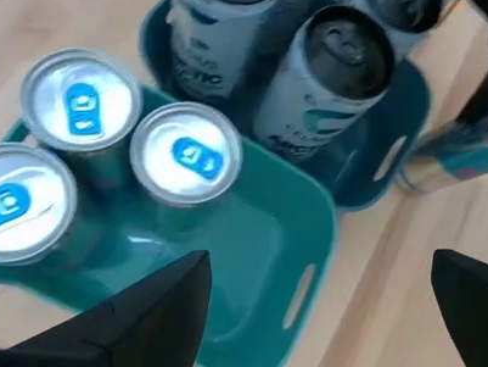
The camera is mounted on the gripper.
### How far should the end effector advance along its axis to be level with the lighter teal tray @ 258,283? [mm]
Looks like 184 mm.

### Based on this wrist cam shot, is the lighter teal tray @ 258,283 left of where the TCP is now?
yes

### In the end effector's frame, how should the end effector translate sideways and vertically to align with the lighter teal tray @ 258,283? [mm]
Go 32 mm left and 119 mm down.

